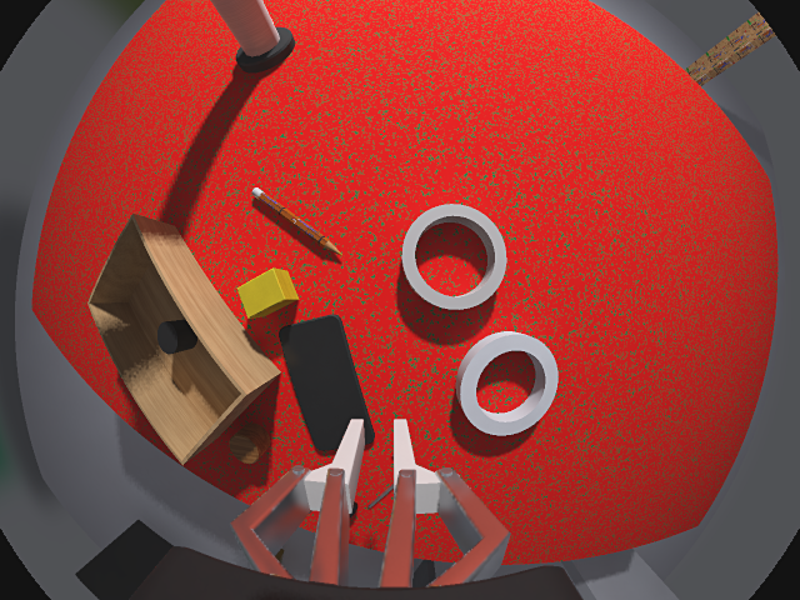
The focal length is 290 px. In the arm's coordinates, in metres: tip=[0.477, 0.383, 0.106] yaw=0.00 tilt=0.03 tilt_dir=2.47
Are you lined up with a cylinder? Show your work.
Cylinder: at (249, 443)
Where the gripper would land: (388, 371)
Error right in the image ~ -0.150 m
Error up in the image ~ -0.077 m
Image right, in the arm's axes = (cos(yaw), sin(yaw)) = (cos(0.00), sin(0.00)) = (1.000, 0.000)
Image up, in the arm's axes = (-sin(yaw), cos(yaw)) = (0.000, 1.000)
Move = error right * image right + error up * image up = -0.150 * (1.000, 0.000) + (-0.077) * (0.000, 1.000) = (-0.150, -0.077) m
Goal = tip + move = (0.477, 0.383) + (-0.150, -0.077) = (0.327, 0.306) m
Distance to move = sqrt((-0.150)**2 + (-0.077)**2) = 0.169 m
Lined up (within 0.02 m)? 0.169 >= 0.02, so no
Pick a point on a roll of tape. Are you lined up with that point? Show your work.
Roll of tape: at (530, 404)
Where the gripper would land: (388, 371)
Error right in the image ~ 0.150 m
Error up in the image ~ -0.041 m
Image right, in the arm's axes = (cos(yaw), sin(yaw)) = (cos(0.00), sin(0.00)) = (1.000, 0.000)
Image up, in the arm's axes = (-sin(yaw), cos(yaw)) = (0.000, 1.000)
Move = error right * image right + error up * image up = 0.150 * (1.000, 0.000) + (-0.041) * (0.000, 1.000) = (0.150, -0.041) m
Goal = tip + move = (0.477, 0.383) + (0.150, -0.041) = (0.627, 0.342) m
Distance to move = sqrt(0.150**2 + (-0.041)**2) = 0.156 m
Lined up (within 0.02 m)? 0.156 >= 0.02, so no
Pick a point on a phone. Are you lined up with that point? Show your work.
Phone: at (325, 379)
Where the gripper would land: (388, 371)
Error right in the image ~ -0.064 m
Error up in the image ~ -0.007 m
Image right, in the arm's axes = (cos(yaw), sin(yaw)) = (cos(0.00), sin(0.00)) = (1.000, 0.000)
Image up, in the arm's axes = (-sin(yaw), cos(yaw)) = (0.000, 1.000)
Move = error right * image right + error up * image up = -0.064 * (1.000, 0.000) + (-0.007) * (0.000, 1.000) = (-0.064, -0.007) m
Goal = tip + move = (0.477, 0.383) + (-0.064, -0.007) = (0.413, 0.376) m
Distance to move = sqrt((-0.064)**2 + (-0.007)**2) = 0.064 m
Lined up (within 0.02 m)? 0.064 >= 0.02, so no
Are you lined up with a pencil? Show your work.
Pencil: at (294, 220)
Where the gripper would land: (388, 371)
Error right in the image ~ -0.094 m
Error up in the image ~ 0.155 m
Image right, in the arm's axes = (cos(yaw), sin(yaw)) = (cos(0.00), sin(0.00)) = (1.000, 0.000)
Image up, in the arm's axes = (-sin(yaw), cos(yaw)) = (0.000, 1.000)
Move = error right * image right + error up * image up = -0.094 * (1.000, 0.000) + 0.155 * (0.000, 1.000) = (-0.094, 0.155) m
Goal = tip + move = (0.477, 0.383) + (-0.094, 0.155) = (0.383, 0.538) m
Distance to move = sqrt((-0.094)**2 + 0.155**2) = 0.181 m
Lined up (within 0.02 m)? 0.181 >= 0.02, so no
